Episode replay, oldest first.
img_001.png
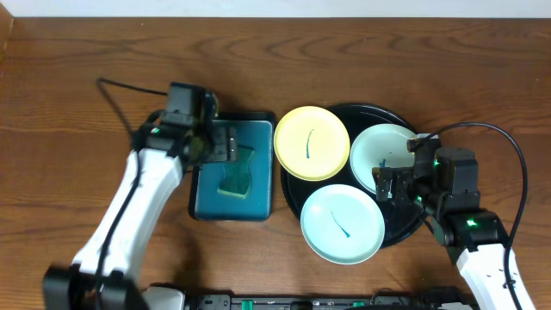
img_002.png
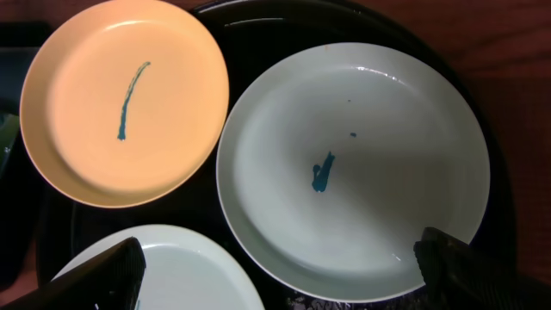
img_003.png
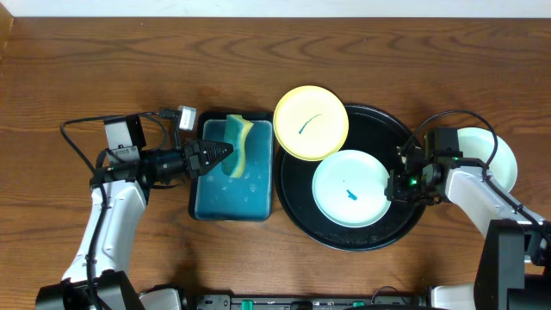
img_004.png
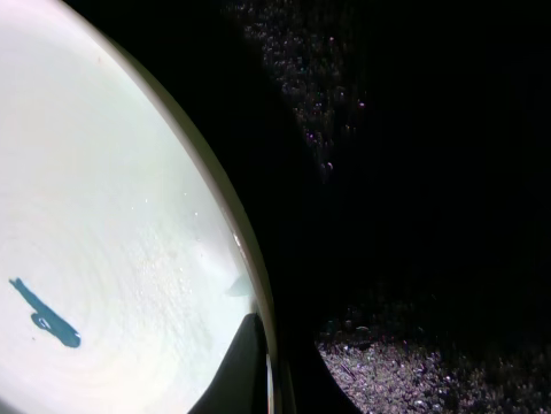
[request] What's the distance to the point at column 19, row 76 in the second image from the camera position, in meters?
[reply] 0.309 m
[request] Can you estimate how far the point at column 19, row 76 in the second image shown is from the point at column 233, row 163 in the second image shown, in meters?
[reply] 0.285 m
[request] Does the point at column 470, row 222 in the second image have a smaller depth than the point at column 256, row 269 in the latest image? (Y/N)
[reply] N
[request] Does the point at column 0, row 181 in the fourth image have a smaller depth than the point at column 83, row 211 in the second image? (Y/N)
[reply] Y
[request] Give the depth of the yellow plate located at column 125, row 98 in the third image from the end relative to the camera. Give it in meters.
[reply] 0.253 m
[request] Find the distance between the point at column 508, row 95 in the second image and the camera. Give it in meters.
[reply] 0.207 m
